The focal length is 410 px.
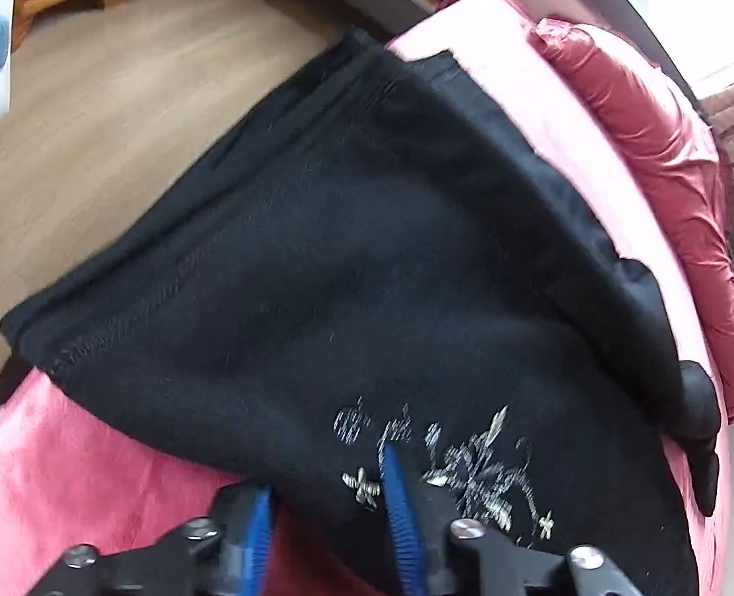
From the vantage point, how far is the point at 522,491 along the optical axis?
0.16 meters

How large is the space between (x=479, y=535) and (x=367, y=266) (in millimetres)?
105

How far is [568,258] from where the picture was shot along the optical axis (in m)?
0.22

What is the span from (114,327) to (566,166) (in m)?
0.43

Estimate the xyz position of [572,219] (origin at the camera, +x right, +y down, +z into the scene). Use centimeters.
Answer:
(12.9, -5.1, 22.8)

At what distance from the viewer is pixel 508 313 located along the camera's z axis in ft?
0.63

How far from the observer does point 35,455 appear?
80 mm

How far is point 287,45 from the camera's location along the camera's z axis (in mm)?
964

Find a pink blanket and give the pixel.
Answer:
[93, 509]

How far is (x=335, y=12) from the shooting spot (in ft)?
3.98

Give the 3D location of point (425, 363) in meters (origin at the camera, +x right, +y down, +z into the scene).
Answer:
(0.022, 0.025, 0.151)

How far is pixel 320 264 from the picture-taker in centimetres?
14.2

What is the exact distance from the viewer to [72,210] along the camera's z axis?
0.49 m

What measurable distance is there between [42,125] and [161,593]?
0.78 metres

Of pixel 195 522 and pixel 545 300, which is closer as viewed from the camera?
pixel 195 522

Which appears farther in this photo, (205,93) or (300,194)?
(205,93)

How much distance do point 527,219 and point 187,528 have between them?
0.21 metres

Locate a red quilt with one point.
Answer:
(667, 159)

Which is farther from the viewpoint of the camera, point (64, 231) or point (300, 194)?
point (64, 231)
